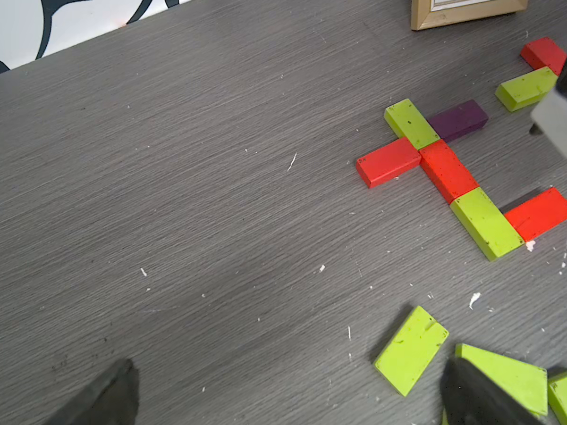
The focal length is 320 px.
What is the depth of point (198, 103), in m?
0.41
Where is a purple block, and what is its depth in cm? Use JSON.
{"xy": [460, 119], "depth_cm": 33.7}
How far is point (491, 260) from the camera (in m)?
0.28
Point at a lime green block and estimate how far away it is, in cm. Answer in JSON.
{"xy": [413, 347], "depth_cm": 25.1}
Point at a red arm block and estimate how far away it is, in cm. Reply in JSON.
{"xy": [545, 209], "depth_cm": 28.7}
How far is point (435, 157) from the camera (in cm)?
31.9
